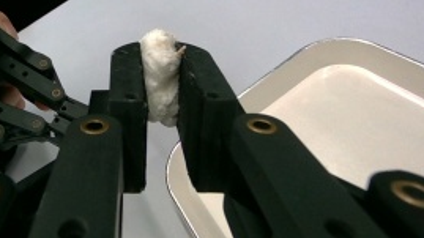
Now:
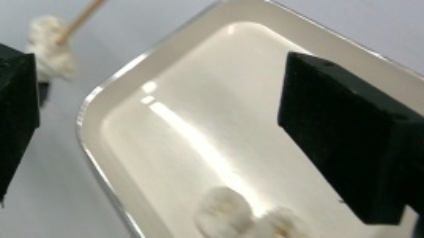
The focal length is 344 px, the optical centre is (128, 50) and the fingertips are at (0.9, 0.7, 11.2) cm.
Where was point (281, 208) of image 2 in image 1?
out of view
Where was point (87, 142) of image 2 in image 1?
[175, 190]
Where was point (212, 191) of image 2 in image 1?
out of view
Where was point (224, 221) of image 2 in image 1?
out of view
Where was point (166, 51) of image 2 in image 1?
[255, 97]
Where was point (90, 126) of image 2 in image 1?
[178, 175]
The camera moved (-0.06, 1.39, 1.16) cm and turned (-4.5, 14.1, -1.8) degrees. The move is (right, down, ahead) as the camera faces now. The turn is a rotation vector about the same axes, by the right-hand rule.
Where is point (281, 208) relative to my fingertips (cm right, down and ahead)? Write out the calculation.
In image 1: out of view, so can't triangulate
Depth ≈ 16.0 cm
Right of the camera = (x − centre x) × depth / focal length = (281 − 128) × 16.0 / 344 = 7.1 cm
Down from the camera = (y − centre y) × depth / focal length = (208 − 50) × 16.0 / 344 = 7.3 cm
Offset = (right, down, depth) − fingertips = (7.1, 7.3, 16.0) − (0.9, 0.7, 11.2) = (6.2, 6.6, 4.8) cm
Between the fingers? no
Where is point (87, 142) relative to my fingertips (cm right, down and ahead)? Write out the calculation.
In image 1: (175, 190)
Lens distortion: small
Without the rotation = (175, 190) rotated by (4.5, -14.1, 1.8) degrees = (86, 159)
Parallax in y = 159 − 142 = 17 px
Pixels from centre = 159 − 50 = 109 px
Depth = (focal length × move down − pixels from centre × move ahead) / parallax = (344 × 1.39 − 109 × 1.16) / 17 = (478.16 − 126.44) / 17 = 351.72 / 17 = 20.7 cm
Right of the camera = (x − centre x) × depth / focal length = (87 − 128) × 20.7 / 344 = -2.5 cm
Down from the camera = (y − centre y) × depth / focal length = (142 − 50) × 20.7 / 344 = 5.5 cm
Offset = (right, down, depth) − fingertips = (-2.5, 5.5, 20.7) − (0.9, 0.7, 11.2) = (-3.4, 4.8, 9.5) cm
Between the fingers? no
